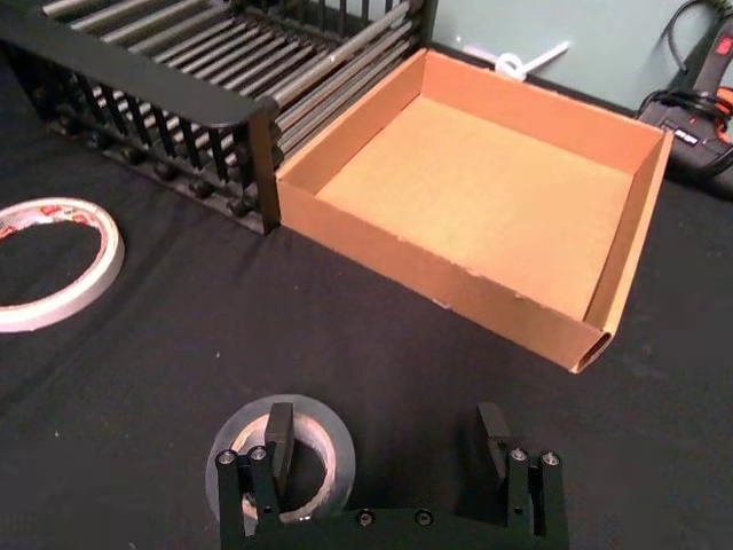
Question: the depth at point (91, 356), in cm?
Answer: Point (91, 356) sits about 22.6 centimeters away.

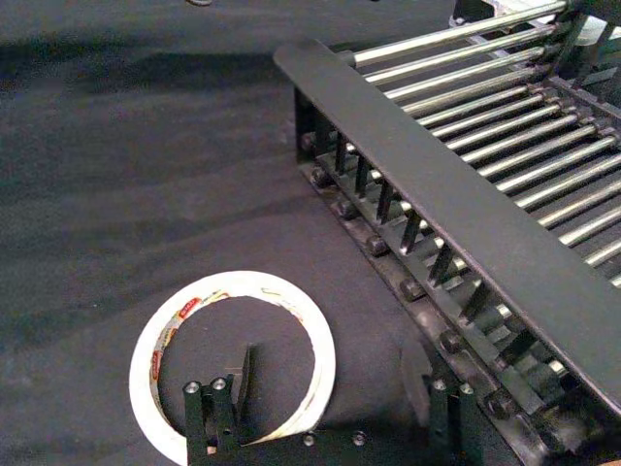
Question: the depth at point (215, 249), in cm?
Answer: Point (215, 249) sits about 22.3 centimeters away.

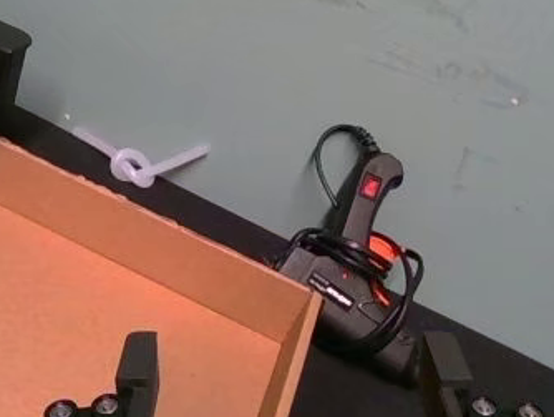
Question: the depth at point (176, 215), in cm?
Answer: Point (176, 215) sits about 42.9 centimeters away.

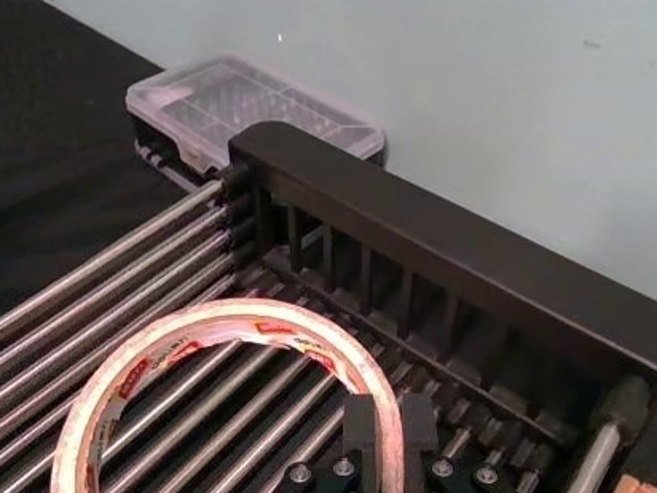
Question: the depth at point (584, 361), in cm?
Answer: Point (584, 361) sits about 22.3 centimeters away.

